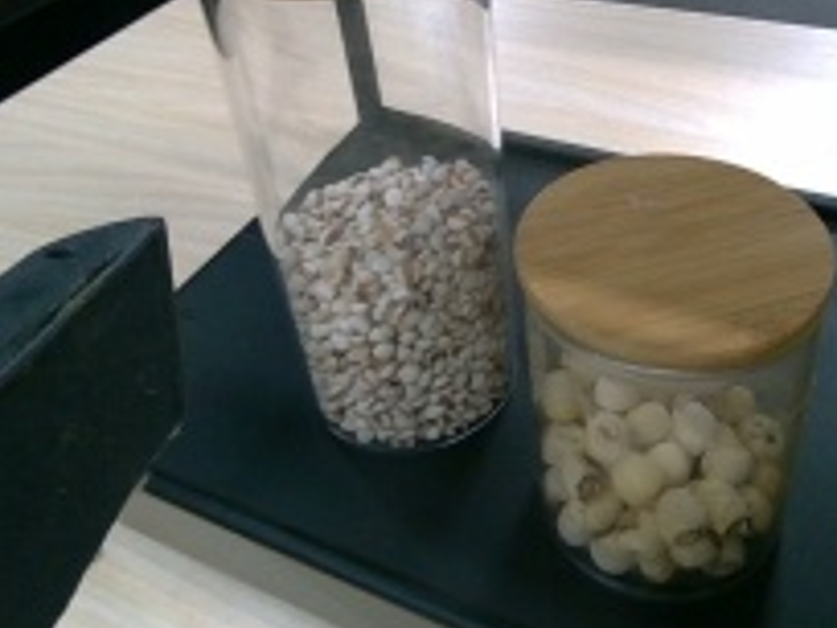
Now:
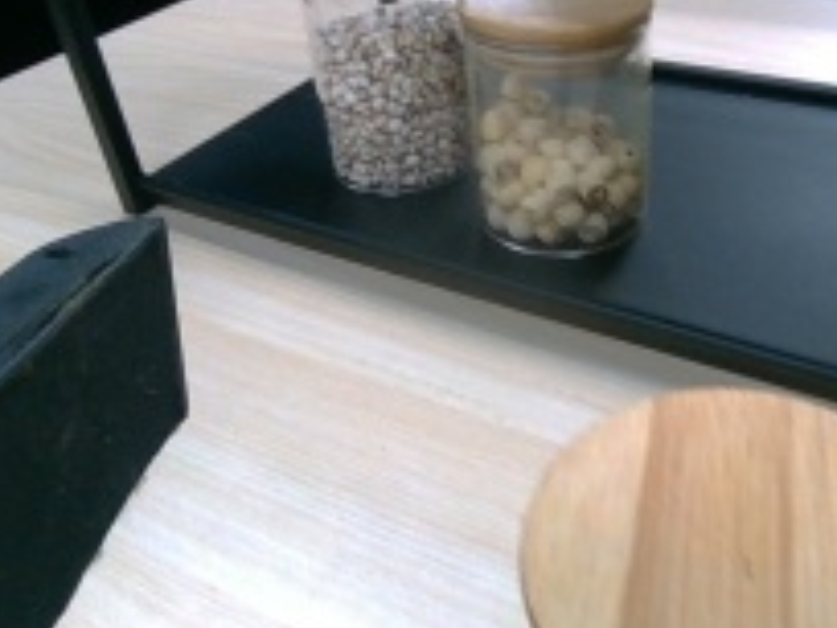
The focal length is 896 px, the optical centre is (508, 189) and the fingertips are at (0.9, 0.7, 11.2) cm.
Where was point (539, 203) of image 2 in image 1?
[648, 538]
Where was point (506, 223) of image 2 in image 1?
[591, 546]
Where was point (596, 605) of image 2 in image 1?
out of view
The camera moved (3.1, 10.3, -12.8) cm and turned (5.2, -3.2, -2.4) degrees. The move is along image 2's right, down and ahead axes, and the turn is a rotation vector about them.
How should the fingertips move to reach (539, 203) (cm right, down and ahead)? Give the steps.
Same point in image 1: (648, 538)
Lens distortion: small
With the camera's turn undone = (648, 538) rotated by (-5.2, 3.2, 2.4) degrees = (689, 647)
Disparity in y = 647 − 203 = 444 px
Pixels from centre = 647 − 189 = 458 px
Depth = (focal length × move down − pixels from centre × move ahead) / disparity = (896 × 10.3 − 458 × (-12.8)) / 444 = (9228.8 − (-5862.4)) / 444 = 15091.2 / 444 = 34.0 cm
Right of the camera = (x − centre x) × depth / focal length = (539 − 508) × 34.0 / 896 = 1.2 cm
Down from the camera = (y − centre y) × depth / focal length = (203 − 189) × 34.0 / 896 = 0.5 cm
Offset = (right, down, depth) − fingertips = (1.2, 0.5, 34.0) − (0.9, 0.7, 11.2) = (0.3, -0.2, 22.8) cm
Between the fingers? no
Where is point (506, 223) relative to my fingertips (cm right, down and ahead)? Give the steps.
Same point in image 1: (591, 546)
Lens distortion: small
With the camera's turn undone = (591, 546) rotated by (-5.2, 3.2, 2.4) degrees = (629, 651)
Disparity in y = 651 − 223 = 428 px
Pixels from centre = 651 − 189 = 462 px
Depth = (focal length × move down − pixels from centre × move ahead) / disparity = (896 × 10.3 − 462 × (-12.8)) / 428 = (9228.8 − (-5913.6)) / 428 = 15142.4 / 428 = 35.4 cm
Right of the camera = (x − centre x) × depth / focal length = (506 − 508) × 35.4 / 896 = -0.1 cm
Down from the camera = (y − centre y) × depth / focal length = (223 − 189) × 35.4 / 896 = 1.3 cm
Offset = (right, down, depth) − fingertips = (-0.1, 1.3, 35.4) − (0.9, 0.7, 11.2) = (-1.0, 0.6, 24.2) cm
Between the fingers? no
